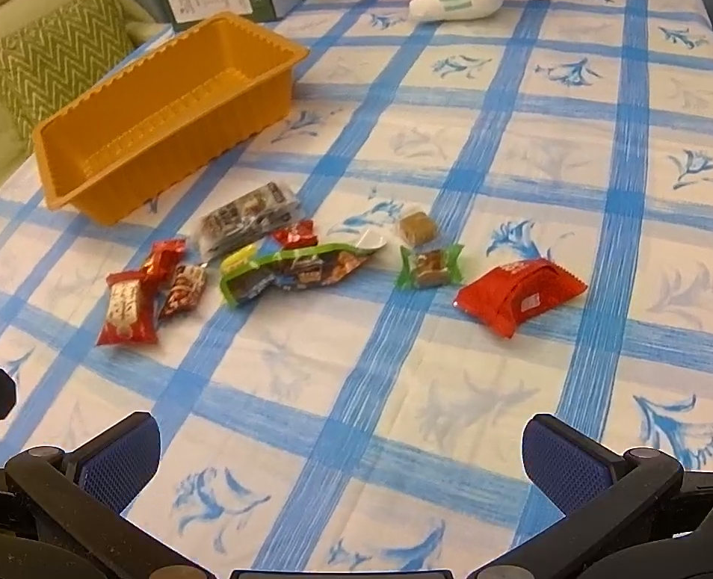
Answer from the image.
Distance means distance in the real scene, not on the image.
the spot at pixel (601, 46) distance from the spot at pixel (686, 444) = 418 mm.
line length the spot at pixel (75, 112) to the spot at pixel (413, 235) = 439 mm.
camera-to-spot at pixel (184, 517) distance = 291 mm.
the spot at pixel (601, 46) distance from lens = 494 mm.
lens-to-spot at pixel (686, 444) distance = 245 mm.
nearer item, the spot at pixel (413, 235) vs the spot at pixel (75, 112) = The spot at pixel (413, 235).
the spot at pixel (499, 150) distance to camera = 427 mm.
